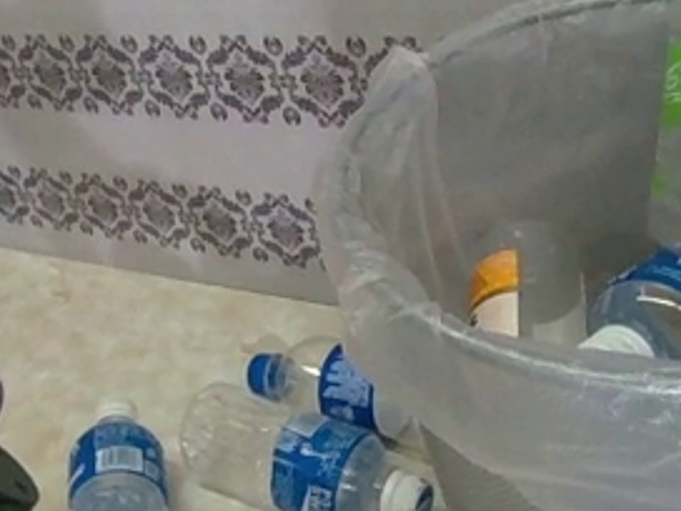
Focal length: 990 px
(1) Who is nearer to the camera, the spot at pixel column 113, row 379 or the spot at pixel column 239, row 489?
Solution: the spot at pixel column 239, row 489
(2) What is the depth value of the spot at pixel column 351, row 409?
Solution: 0.644 m
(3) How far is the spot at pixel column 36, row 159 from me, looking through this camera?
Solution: 0.825 m
